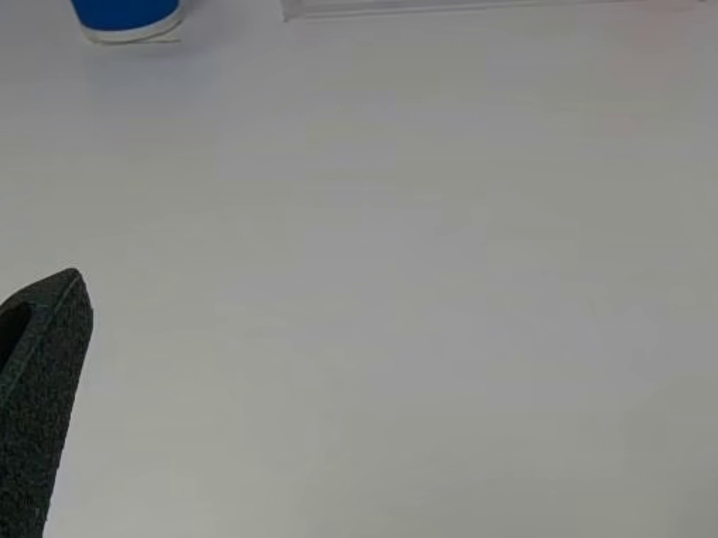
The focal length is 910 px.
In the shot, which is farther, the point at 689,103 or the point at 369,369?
the point at 689,103

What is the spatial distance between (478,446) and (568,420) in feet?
0.096

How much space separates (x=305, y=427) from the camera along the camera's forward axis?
0.924 ft

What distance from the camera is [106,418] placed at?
11.57 inches

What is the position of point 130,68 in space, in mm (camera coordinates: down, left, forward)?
(-109, 124, 508)

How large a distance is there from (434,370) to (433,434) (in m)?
0.027

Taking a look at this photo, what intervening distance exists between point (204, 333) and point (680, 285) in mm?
168

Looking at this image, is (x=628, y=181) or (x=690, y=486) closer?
(x=690, y=486)

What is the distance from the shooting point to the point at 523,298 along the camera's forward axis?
1.049 ft

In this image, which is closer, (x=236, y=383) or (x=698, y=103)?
(x=236, y=383)

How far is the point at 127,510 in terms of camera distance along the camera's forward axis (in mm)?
263

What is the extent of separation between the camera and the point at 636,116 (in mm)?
413

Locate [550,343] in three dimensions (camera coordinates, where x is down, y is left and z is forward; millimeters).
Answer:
(25, -64, 301)

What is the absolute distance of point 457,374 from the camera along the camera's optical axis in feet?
0.962

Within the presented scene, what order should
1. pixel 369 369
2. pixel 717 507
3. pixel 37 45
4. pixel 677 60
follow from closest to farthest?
1. pixel 717 507
2. pixel 369 369
3. pixel 677 60
4. pixel 37 45

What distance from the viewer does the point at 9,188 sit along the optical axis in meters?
0.416

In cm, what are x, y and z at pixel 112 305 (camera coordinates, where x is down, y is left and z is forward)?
(1.4, 9.1, 34.0)

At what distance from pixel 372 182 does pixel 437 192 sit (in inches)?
1.14

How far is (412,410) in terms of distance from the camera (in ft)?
0.928

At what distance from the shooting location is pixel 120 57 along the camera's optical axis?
1.707ft

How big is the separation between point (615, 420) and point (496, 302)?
2.59 inches

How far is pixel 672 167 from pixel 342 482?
205 millimetres

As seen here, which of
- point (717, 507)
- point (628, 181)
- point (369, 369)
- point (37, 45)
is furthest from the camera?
point (37, 45)
